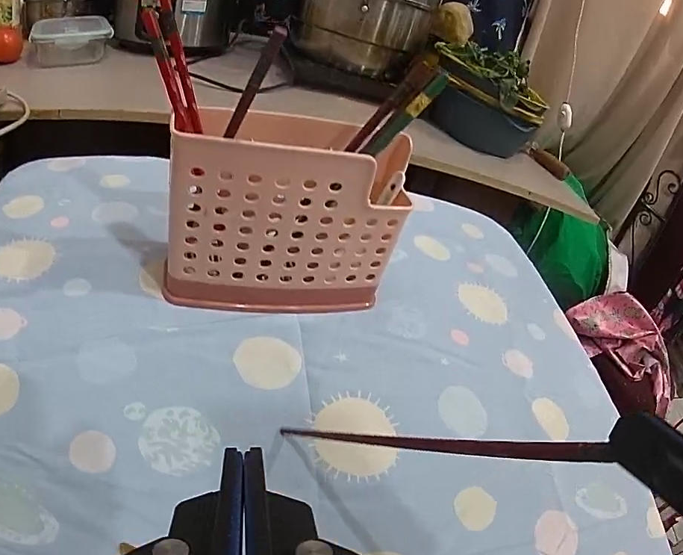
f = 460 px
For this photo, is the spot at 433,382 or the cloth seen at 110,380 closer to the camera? the cloth seen at 110,380
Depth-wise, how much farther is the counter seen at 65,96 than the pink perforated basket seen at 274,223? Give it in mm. 212 millimeters
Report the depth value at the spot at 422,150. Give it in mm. 706 millimeters
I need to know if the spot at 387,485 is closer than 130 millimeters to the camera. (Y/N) N
